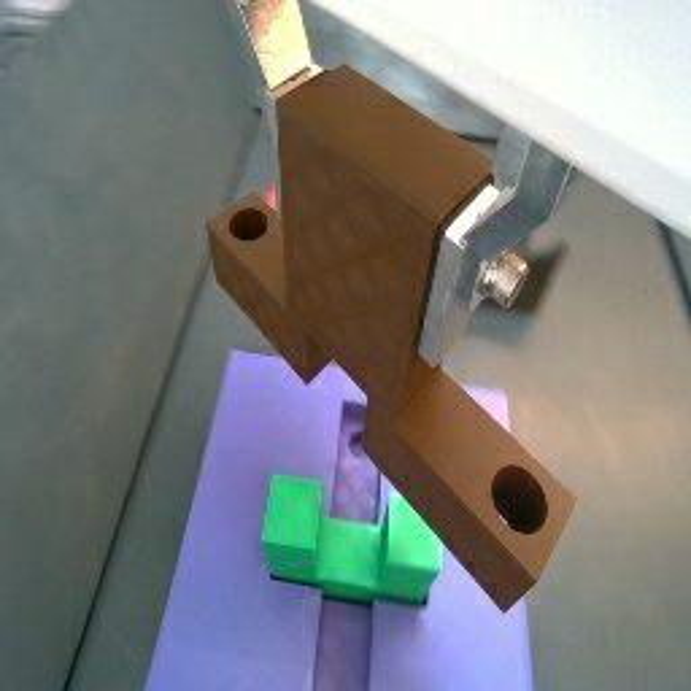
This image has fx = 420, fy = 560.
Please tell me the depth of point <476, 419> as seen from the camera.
It's roughly 17.1 centimetres from the lens.

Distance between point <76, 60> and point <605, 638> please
The distance is about 58.7 centimetres.

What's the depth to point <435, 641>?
It's roughly 26.2 centimetres from the lens.

